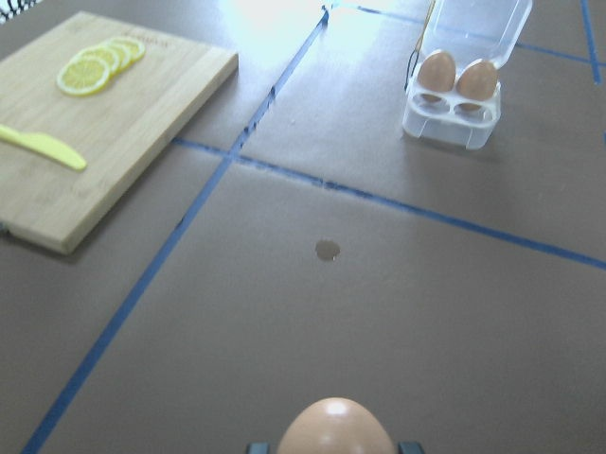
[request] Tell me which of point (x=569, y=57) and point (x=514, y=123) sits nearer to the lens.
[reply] point (x=514, y=123)
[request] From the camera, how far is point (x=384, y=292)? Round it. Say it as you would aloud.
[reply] thirty-seven centimetres
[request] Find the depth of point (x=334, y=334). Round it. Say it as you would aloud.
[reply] thirty-four centimetres
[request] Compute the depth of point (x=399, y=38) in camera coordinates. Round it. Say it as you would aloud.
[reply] sixty-five centimetres
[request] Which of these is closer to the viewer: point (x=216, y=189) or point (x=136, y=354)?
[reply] point (x=136, y=354)
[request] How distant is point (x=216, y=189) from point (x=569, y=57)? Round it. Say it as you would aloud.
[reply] fifty-seven centimetres
